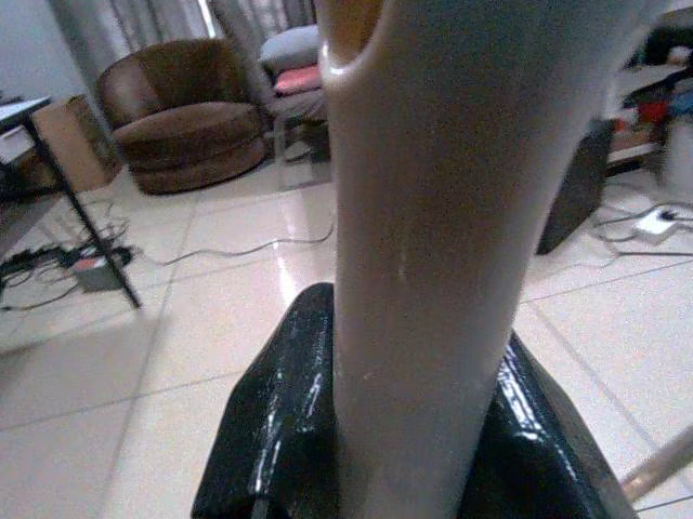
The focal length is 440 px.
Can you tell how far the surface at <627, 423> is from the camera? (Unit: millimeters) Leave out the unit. 805
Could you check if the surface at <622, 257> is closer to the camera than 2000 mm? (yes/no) Yes.
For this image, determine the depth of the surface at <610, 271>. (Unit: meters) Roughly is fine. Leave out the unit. 1.12
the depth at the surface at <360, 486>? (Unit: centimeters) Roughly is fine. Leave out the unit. 6
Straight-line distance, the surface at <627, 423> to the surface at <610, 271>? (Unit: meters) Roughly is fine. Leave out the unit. 0.45
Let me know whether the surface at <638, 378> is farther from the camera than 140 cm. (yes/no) No.
